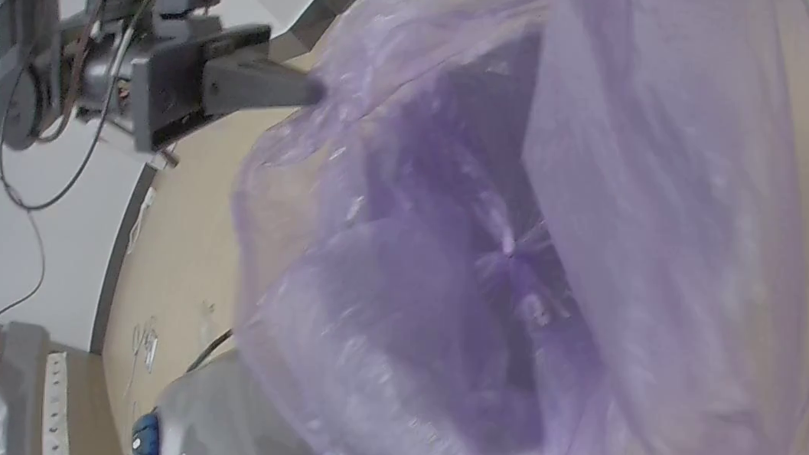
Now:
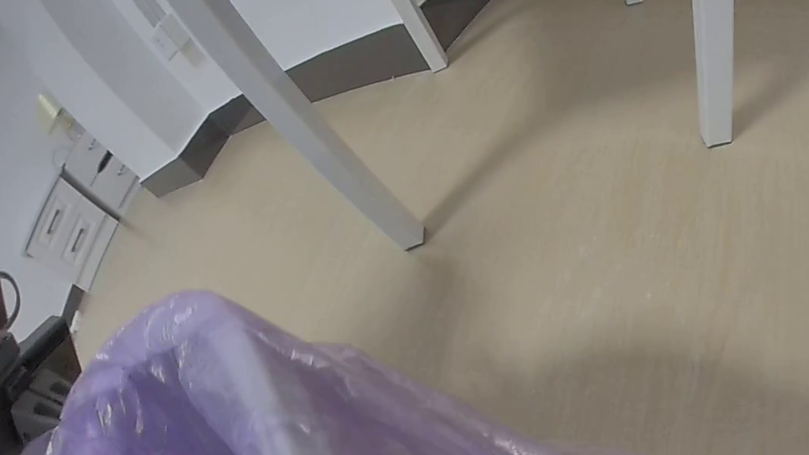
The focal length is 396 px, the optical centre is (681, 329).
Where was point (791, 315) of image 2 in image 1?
out of view
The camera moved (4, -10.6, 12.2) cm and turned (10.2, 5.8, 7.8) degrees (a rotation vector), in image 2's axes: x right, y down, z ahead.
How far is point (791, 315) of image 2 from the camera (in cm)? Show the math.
Same point in image 1: out of view, so can't triangulate
Depth by eye ≈ 30.0 cm
